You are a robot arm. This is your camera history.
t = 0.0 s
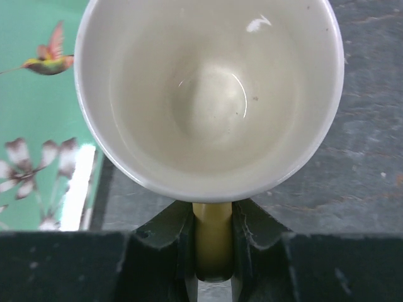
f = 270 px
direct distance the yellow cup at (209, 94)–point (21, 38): 8.4 inches
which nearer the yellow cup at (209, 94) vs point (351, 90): the yellow cup at (209, 94)
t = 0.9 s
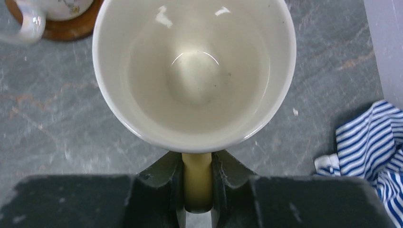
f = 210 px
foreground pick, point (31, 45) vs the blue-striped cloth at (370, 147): point (31, 45)
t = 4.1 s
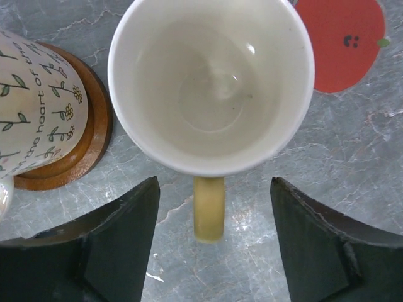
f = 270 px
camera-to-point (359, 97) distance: 8.3 inches
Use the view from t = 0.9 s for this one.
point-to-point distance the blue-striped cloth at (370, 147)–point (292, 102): 5.2 inches
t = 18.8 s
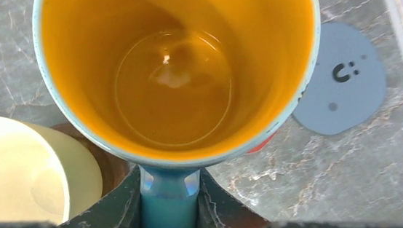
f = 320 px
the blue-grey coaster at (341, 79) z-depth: 10.3 inches
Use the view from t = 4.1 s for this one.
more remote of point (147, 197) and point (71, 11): point (71, 11)
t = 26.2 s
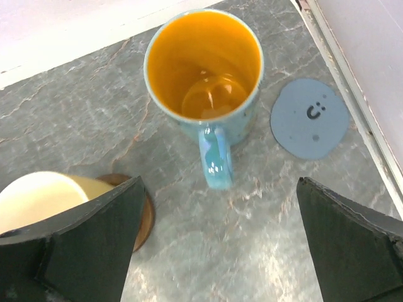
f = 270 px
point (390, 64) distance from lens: 10.2 inches
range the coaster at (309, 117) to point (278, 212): 4.2 inches
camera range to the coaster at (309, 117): 11.3 inches
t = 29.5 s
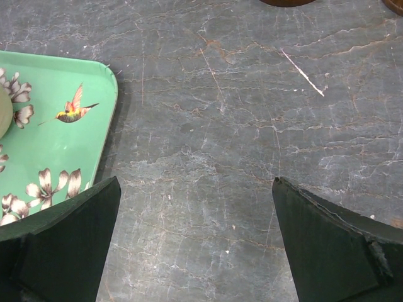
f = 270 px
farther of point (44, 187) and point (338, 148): point (44, 187)
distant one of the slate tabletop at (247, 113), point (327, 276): the slate tabletop at (247, 113)
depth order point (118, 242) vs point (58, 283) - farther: point (118, 242)
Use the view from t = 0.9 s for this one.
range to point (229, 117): 4.1 inches
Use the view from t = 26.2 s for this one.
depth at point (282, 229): 10.8 inches
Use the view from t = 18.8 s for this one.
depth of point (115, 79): 5.4 inches
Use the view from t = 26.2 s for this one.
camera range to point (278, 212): 10.9 inches
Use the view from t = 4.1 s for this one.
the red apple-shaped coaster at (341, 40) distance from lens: 8.1 inches
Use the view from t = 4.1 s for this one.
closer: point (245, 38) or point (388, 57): point (245, 38)
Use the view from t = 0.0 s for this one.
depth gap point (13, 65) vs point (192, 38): 5.2 inches
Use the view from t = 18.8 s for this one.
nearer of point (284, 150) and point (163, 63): point (163, 63)
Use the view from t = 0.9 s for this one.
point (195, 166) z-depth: 3.9 inches
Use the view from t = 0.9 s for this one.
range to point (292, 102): 11.1 inches
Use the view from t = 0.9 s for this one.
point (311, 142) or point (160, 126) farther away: point (311, 142)
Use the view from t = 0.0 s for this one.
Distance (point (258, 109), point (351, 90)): 8.0 inches
